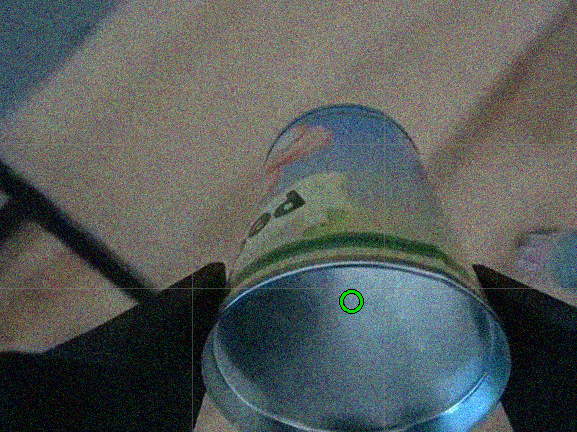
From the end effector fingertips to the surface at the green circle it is 1.9 cm.
